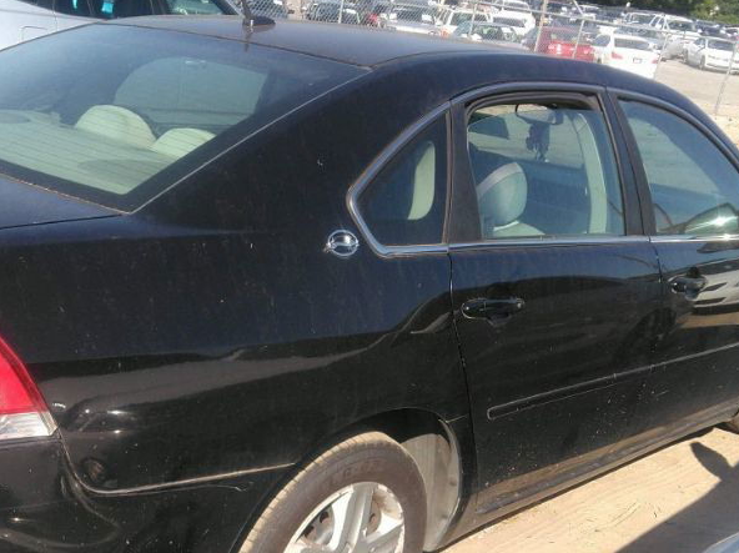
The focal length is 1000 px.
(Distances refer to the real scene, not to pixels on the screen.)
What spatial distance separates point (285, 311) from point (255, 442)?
0.99 ft

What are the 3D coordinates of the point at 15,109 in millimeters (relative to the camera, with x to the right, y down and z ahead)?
(-1019, -483, 2844)

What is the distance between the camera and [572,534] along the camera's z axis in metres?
3.85

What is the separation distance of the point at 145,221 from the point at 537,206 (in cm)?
146

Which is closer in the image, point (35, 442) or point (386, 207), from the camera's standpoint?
point (35, 442)

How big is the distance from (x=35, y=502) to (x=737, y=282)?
295cm

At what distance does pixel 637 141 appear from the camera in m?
3.59

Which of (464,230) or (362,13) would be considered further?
(362,13)

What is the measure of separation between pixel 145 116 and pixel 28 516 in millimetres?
1269

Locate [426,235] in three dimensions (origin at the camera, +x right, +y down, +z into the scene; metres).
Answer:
(0.15, -0.11, 2.67)

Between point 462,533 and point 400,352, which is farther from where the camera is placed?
point 462,533

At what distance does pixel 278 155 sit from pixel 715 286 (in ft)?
6.71

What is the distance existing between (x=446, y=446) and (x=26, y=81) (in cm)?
167

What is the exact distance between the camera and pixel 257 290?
7.25 feet

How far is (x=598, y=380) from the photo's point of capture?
10.7 feet

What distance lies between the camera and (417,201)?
2.69 m

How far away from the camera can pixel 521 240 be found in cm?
297

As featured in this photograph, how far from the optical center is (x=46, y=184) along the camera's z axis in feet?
7.52

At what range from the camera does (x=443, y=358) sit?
104 inches

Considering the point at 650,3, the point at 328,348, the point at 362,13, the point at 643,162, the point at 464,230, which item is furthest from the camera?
the point at 650,3

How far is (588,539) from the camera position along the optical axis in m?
3.84

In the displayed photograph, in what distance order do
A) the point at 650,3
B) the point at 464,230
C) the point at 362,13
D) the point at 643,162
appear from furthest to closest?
the point at 650,3 → the point at 362,13 → the point at 643,162 → the point at 464,230

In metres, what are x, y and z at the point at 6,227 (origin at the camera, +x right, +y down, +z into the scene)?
(-0.73, -0.10, 1.98)
